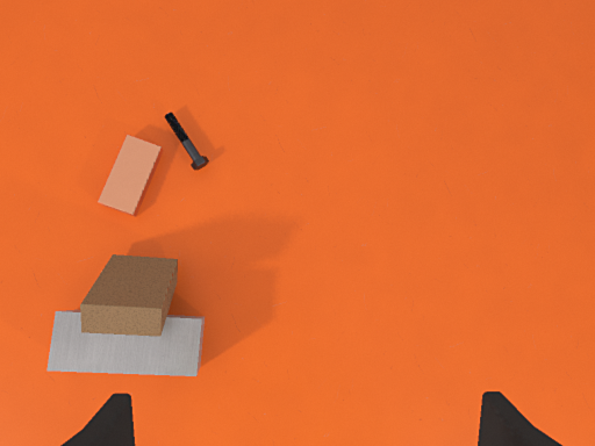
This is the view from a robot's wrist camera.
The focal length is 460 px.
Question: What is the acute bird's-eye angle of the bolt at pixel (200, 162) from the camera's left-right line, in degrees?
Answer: 56

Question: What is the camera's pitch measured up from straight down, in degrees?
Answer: 12

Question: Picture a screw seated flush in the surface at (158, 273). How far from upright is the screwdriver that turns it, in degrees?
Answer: 59

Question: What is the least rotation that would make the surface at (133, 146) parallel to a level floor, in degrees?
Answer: 0

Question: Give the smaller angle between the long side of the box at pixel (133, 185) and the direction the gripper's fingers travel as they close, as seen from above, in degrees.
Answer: 71

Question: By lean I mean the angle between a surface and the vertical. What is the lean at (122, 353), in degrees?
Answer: 90

